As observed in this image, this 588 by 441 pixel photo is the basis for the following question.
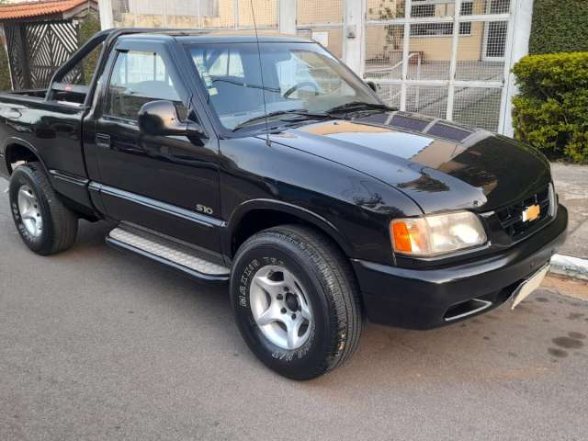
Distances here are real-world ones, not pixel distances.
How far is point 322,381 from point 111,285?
2.15 meters

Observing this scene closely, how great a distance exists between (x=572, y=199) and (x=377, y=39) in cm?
436

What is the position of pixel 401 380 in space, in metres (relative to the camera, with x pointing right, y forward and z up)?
(0.60, 3.22, -0.89)

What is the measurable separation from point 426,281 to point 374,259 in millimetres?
270

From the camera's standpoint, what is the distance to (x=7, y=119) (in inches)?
206

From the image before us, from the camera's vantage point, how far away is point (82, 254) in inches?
207

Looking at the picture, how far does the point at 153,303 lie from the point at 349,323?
188 centimetres

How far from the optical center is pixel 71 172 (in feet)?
15.2

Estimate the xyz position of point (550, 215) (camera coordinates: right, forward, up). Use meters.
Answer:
(1.51, 3.40, 0.03)

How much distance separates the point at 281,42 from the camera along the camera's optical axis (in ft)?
13.9

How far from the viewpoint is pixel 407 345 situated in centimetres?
358

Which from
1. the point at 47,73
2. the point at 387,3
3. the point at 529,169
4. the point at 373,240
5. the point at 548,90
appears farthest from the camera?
the point at 47,73

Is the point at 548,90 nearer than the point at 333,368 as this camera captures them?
No

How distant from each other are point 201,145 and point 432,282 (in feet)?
5.30

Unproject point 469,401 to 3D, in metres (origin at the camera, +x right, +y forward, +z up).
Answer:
(0.91, 3.01, -0.94)

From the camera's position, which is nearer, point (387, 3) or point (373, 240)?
point (373, 240)

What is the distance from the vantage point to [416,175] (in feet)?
9.56

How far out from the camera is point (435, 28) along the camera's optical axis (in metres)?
8.40

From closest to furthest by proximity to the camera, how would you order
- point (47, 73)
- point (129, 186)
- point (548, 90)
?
point (129, 186), point (548, 90), point (47, 73)

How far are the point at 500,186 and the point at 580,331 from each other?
1404mm

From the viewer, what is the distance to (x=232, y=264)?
133 inches

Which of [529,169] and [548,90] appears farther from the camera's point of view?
[548,90]

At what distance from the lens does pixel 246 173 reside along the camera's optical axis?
3242 mm
